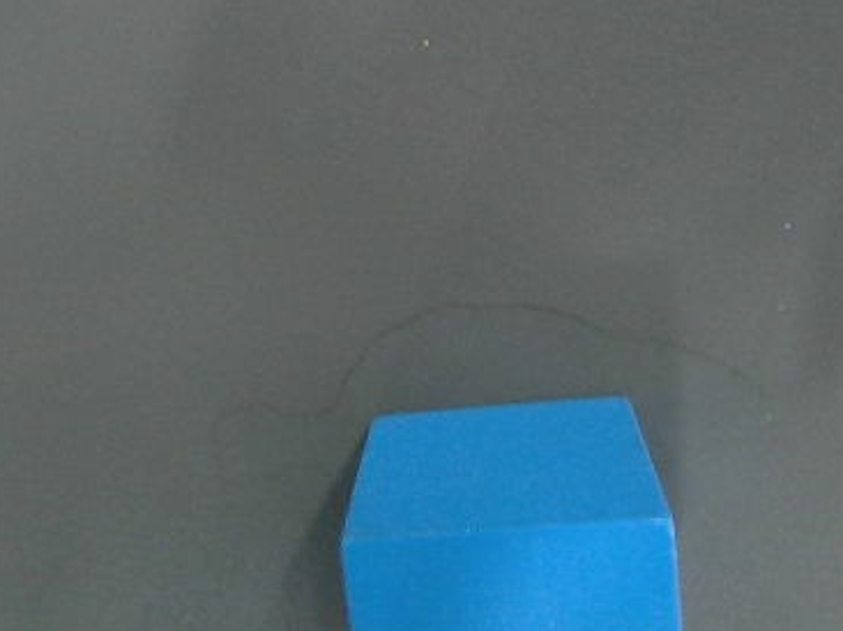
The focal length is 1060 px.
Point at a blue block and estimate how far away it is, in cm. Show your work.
Position in the image: (507, 542)
Edges: (347, 578), (673, 554)
Apparent span = √((673 - 347)² + (578 - 554)²) = 327 px
True span ≈ 4.9 cm
Depth = focal length · true span / apparent span = 1060 · 4.9 / 327 = 15.9 cm
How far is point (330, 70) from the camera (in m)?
0.20
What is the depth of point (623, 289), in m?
0.21
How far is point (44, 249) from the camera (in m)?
0.21
